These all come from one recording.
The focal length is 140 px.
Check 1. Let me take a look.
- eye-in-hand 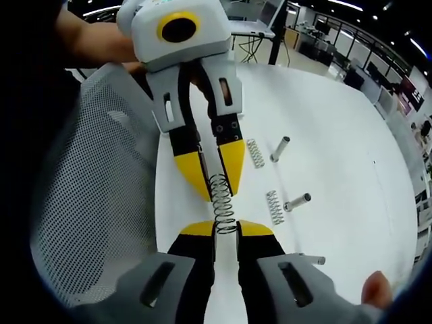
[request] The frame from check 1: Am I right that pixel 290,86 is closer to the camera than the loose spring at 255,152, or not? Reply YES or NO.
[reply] NO
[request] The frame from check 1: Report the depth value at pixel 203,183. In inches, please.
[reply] 4.6 inches
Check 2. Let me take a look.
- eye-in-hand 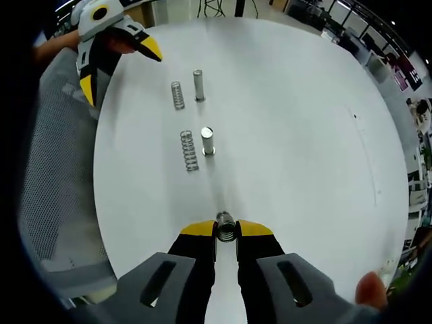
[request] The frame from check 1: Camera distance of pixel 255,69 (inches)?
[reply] 17.0 inches
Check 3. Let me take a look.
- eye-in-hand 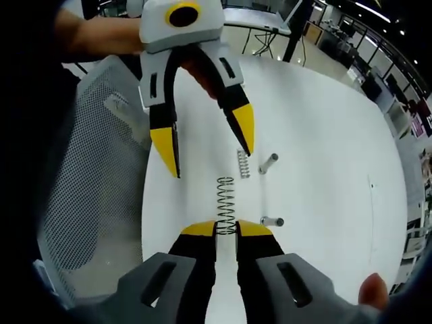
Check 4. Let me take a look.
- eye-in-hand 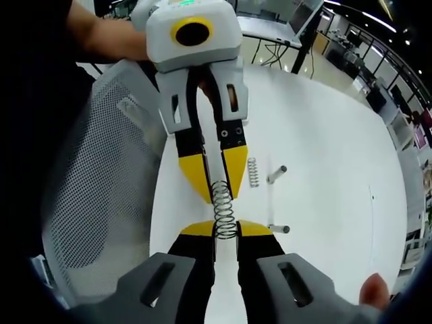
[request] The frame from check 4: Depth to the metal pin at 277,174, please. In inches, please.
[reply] 8.3 inches
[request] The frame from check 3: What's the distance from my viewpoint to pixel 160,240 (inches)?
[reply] 7.4 inches
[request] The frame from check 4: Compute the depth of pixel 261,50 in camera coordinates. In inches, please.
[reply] 62.5 inches
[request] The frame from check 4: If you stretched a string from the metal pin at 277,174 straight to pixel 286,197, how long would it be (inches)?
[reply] 2.5 inches
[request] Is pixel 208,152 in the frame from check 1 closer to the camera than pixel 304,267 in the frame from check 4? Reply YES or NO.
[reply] NO
